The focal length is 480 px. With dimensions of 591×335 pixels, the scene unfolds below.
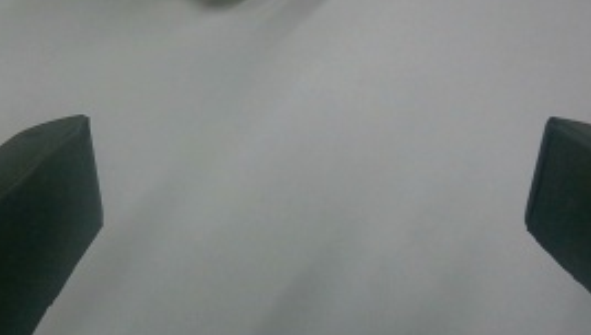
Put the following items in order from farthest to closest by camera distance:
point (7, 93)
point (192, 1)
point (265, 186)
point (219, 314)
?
point (192, 1)
point (7, 93)
point (265, 186)
point (219, 314)

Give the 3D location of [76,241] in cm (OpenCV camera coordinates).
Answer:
(-4.1, 1.4, 8.8)

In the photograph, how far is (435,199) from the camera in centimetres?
15.6

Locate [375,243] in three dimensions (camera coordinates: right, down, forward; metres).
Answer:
(0.024, 0.023, 0.148)

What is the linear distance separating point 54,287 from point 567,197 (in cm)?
9.2

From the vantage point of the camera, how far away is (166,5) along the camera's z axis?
8.78 inches

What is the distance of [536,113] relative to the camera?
174 millimetres

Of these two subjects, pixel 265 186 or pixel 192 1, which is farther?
pixel 192 1

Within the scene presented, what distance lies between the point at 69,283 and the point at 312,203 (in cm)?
7.9

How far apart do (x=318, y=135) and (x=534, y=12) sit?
11.4cm

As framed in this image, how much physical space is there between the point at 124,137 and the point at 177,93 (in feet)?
0.091

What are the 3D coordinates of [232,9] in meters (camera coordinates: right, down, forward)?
(-0.029, -0.073, 0.218)

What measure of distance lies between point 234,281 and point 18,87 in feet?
0.432

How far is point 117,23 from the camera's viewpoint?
0.218 m

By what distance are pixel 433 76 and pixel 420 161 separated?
0.139ft

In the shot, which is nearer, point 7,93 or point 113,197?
point 113,197

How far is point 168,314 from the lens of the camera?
5.46 inches

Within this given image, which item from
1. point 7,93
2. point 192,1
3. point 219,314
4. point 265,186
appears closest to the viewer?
point 219,314

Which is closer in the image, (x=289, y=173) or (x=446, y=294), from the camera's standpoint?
(x=446, y=294)

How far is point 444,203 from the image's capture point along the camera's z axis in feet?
0.508

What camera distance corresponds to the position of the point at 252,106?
183mm

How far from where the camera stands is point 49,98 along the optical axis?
19.2cm

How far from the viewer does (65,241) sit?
8.4 centimetres
